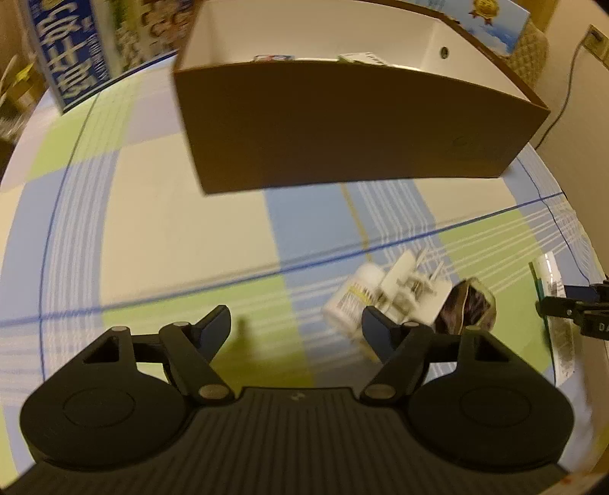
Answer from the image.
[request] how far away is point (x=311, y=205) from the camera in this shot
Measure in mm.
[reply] 237 mm.
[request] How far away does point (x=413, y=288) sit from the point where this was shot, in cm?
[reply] 16.6 cm.
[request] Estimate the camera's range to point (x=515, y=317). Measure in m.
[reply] 0.202 m.
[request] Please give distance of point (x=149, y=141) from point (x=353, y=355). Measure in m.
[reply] 0.280 m.
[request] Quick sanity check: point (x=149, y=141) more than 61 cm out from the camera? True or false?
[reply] False.
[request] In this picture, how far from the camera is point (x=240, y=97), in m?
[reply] 0.153 m.
